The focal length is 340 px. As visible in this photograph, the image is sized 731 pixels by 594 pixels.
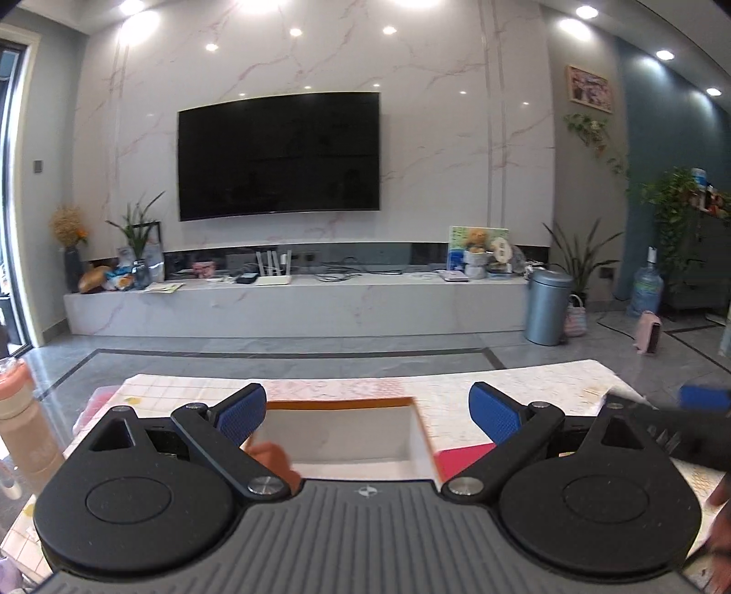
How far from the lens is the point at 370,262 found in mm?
2039

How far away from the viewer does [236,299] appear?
1.791m

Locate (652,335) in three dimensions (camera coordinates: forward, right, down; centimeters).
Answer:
(144.3, 165.4, 18.1)

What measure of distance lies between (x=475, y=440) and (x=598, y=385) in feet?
1.207

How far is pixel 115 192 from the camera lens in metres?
1.731

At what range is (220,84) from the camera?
1.600 metres

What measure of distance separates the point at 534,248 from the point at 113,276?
2.778 meters

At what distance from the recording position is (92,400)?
2.779ft

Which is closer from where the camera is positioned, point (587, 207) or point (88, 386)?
point (88, 386)

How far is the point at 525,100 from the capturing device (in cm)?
172.5

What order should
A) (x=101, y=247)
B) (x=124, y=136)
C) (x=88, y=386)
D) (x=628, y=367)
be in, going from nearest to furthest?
(x=88, y=386)
(x=628, y=367)
(x=124, y=136)
(x=101, y=247)

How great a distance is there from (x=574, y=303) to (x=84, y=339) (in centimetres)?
326.6

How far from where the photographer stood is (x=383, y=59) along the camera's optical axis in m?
1.626

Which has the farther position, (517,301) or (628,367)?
(517,301)

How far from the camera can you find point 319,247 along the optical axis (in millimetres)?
1986

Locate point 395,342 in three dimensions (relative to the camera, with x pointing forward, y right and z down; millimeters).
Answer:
(1834, 157, 204)

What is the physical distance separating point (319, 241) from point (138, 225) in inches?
46.26

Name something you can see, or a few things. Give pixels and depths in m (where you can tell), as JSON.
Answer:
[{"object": "brown plush toy", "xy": [270, 457]}, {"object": "box", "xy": [341, 405], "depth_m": 0.444}, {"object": "counter", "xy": [526, 382], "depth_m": 0.677}]
